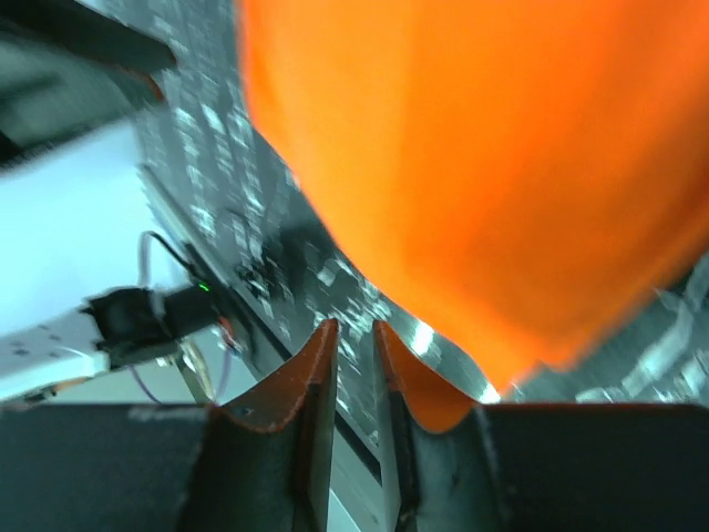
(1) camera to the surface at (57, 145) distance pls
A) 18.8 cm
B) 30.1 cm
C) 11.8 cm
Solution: A
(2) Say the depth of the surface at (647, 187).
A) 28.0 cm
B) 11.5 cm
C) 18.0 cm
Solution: B
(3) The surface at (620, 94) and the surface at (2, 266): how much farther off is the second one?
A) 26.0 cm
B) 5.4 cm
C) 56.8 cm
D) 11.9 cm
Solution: C
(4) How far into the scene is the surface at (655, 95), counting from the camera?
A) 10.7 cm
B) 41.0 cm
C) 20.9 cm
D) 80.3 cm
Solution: A
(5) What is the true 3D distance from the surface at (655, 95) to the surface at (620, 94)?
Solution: 0.8 cm
